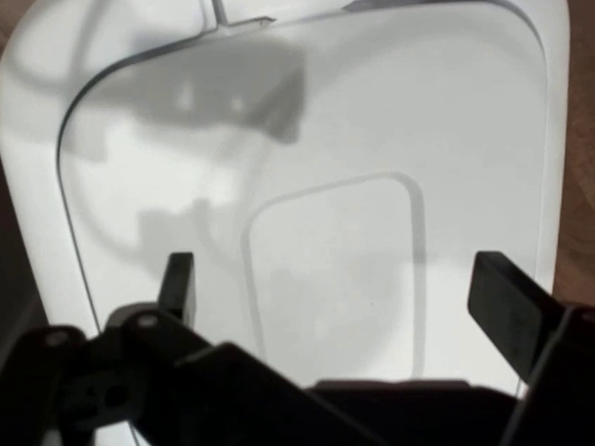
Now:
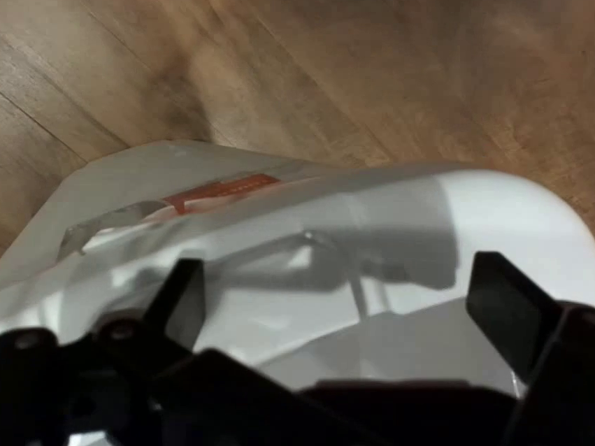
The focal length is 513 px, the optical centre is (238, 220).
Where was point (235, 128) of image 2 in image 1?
hidden
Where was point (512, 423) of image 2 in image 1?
on the gripper
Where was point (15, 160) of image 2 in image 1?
hidden
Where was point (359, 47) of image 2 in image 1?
out of view
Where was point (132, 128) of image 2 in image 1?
out of view
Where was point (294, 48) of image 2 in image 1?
out of view
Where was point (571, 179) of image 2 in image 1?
[574, 102]
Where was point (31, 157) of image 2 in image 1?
hidden
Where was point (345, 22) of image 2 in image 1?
out of view
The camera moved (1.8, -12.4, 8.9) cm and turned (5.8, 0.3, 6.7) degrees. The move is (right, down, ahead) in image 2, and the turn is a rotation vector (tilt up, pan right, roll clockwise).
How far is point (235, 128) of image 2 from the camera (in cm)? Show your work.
Match in image 1: hidden, so can't triangulate
Depth by eye ≈ 72.1 cm
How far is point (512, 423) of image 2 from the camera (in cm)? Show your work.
Match in image 1: it moves with the camera, so can't triangulate
Depth by eye ≈ 7.7 cm
